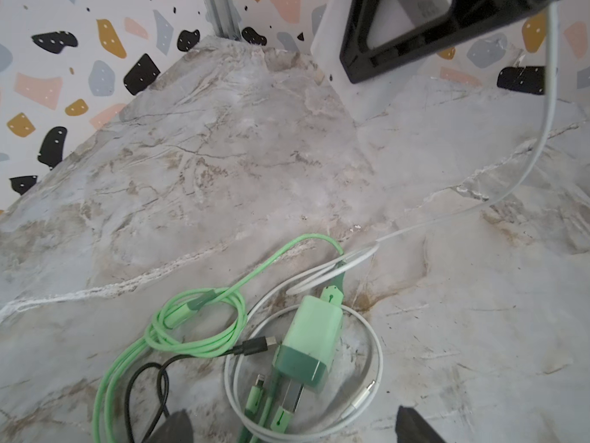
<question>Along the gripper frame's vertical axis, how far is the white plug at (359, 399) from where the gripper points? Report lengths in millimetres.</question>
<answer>down 54 millimetres</answer>
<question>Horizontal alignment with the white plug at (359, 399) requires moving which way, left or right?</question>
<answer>right</answer>
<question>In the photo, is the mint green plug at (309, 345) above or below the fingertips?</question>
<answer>above</answer>
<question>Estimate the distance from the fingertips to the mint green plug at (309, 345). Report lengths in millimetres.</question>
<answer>63 millimetres</answer>
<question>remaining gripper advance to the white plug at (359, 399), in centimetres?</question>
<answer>5.2 centimetres</answer>
